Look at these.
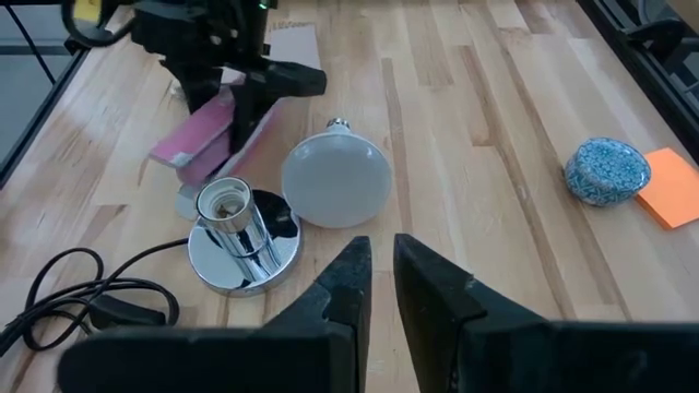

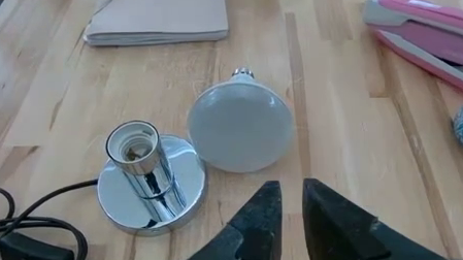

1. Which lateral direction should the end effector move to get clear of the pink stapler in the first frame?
right
